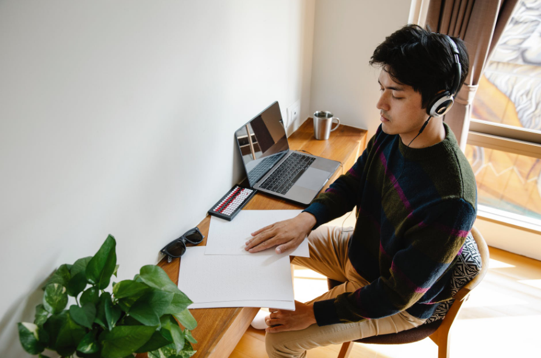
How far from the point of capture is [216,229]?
4.29 ft

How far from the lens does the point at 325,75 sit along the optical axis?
2.04 m

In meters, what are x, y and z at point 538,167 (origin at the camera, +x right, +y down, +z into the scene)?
(1.53, -0.07, 2.13)

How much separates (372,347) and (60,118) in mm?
1553

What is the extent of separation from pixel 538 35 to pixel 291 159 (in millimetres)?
1396

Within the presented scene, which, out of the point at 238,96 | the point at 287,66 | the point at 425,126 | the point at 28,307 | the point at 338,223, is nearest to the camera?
the point at 28,307

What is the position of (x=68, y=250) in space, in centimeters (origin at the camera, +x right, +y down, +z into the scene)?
(-46, 16, 85)

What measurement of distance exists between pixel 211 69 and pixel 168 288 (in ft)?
2.38

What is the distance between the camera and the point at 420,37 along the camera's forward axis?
3.34 feet

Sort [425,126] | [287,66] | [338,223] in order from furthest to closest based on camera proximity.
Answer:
[338,223], [287,66], [425,126]

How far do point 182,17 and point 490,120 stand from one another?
185 cm

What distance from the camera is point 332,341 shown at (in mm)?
1208

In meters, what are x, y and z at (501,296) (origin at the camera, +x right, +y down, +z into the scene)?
(1.21, 0.61, 1.95)

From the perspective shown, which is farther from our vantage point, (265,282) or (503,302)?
(503,302)

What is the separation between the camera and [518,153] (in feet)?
6.71

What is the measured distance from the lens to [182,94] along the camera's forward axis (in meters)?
1.09

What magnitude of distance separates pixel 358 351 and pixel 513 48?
1710 millimetres

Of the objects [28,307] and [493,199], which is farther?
[493,199]

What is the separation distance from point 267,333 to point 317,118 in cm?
107

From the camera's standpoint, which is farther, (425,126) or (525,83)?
(525,83)

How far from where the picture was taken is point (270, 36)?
1.52 meters

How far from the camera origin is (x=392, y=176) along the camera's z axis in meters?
1.23

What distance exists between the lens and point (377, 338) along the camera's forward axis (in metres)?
1.21
